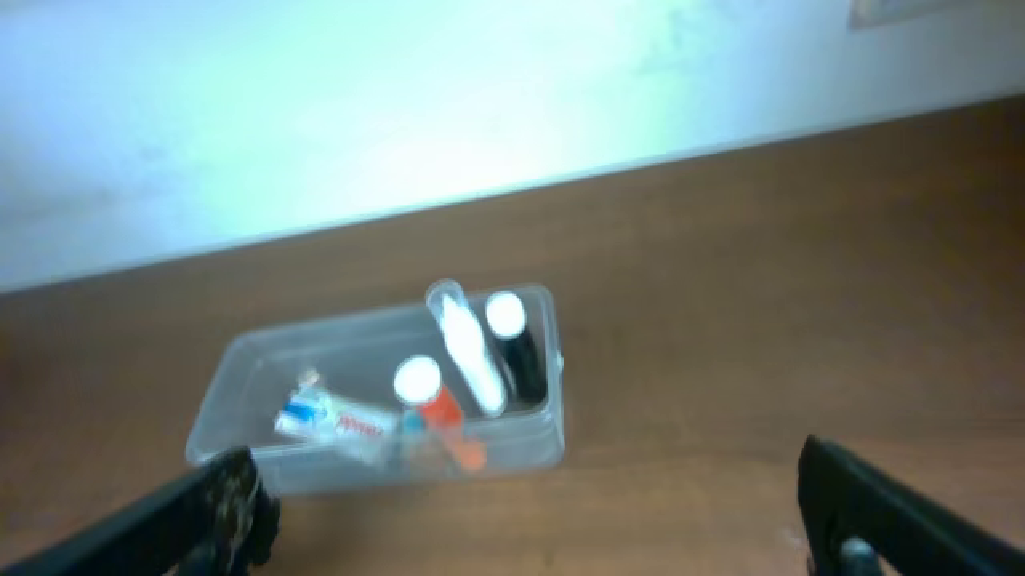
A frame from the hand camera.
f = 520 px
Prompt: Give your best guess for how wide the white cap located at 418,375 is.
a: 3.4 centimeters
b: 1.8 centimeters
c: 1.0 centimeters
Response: a

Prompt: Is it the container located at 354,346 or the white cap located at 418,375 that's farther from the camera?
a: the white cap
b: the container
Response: b

